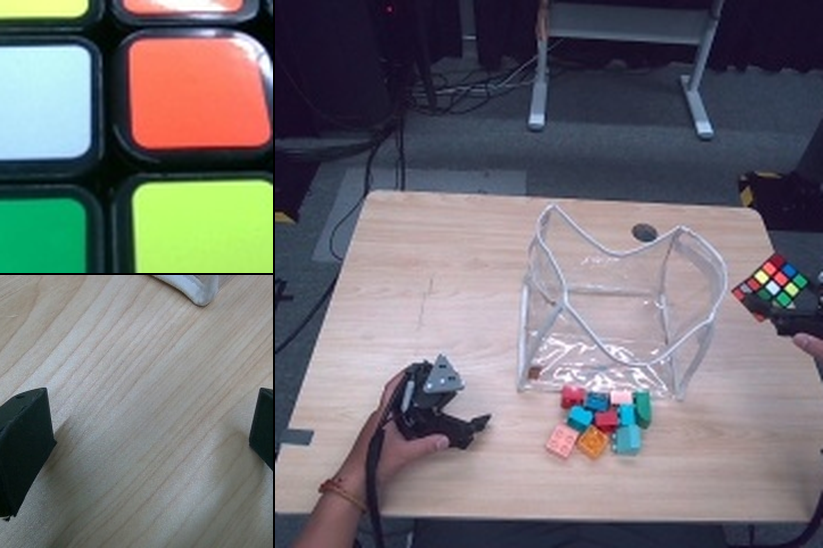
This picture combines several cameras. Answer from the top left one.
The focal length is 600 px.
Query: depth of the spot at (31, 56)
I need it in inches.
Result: About 3.1 in from the camera.
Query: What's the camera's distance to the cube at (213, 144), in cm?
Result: That's 7.3 cm.
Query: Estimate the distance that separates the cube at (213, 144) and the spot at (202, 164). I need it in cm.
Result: ~0.3 cm
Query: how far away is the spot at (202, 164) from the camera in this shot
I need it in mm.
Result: About 72 mm.
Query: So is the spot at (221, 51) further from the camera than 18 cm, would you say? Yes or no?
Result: no
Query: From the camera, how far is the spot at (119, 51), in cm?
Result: That's 7.9 cm.
